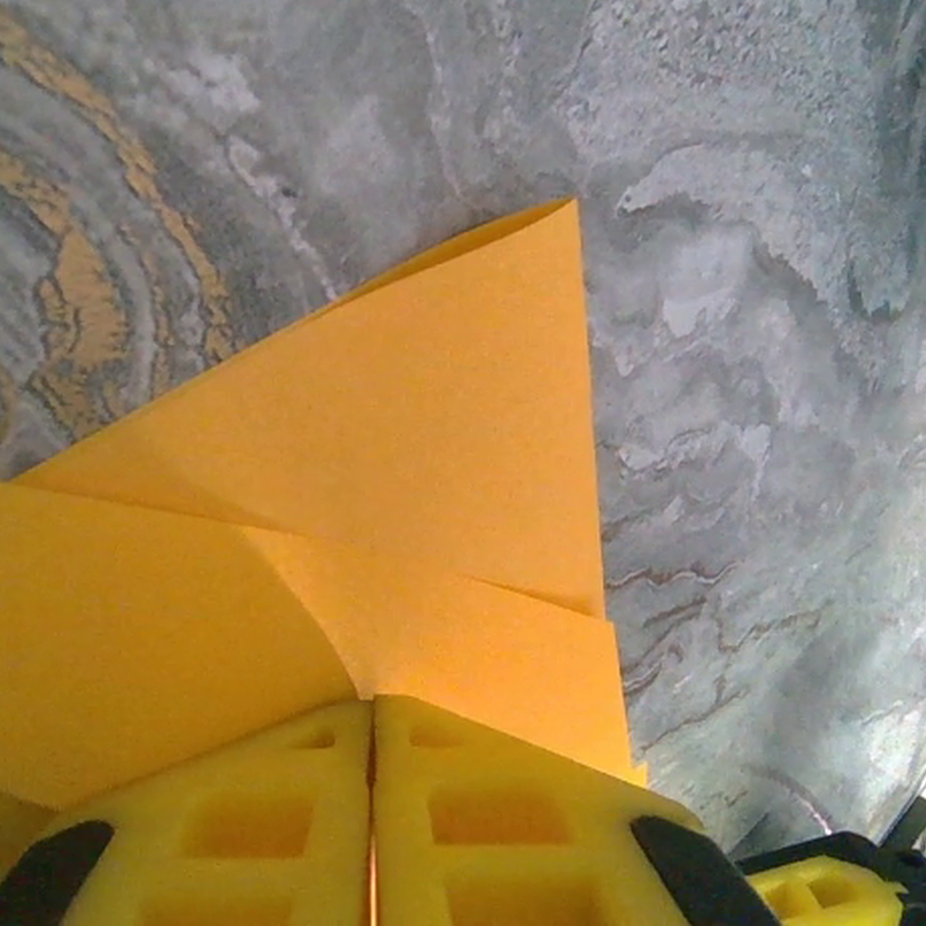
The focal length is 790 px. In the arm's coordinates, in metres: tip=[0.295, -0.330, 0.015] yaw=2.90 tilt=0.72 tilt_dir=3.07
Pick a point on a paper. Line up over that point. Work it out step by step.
Paper: pixel (410, 422)
Going straight down, the gripper lands at: (361, 737)
Offset right in the picture ≈ 0.004 m
Offset up in the picture ≈ 0.038 m
Picture right, in the arm's axes = (cos(yaw), sin(yaw)) = (cos(2.90), sin(2.90)) = (-0.971, 0.239)
Picture up, in the arm's axes = (-sin(yaw), cos(yaw)) = (-0.239, -0.971)
Move = offset right × picture right + offset up × picture up = 0.004 × (-0.971, 0.239) + 0.038 × (-0.239, -0.971) = (-0.013, -0.036) m
Target = tip + move = (0.295, -0.330) + (-0.013, -0.036) = (0.282, -0.366) m
Distance to move = √((-0.013)² + (-0.036)²) = 0.038 m
Already lined up (within 0.02 m)? 0.038 ≥ 0.02, so no
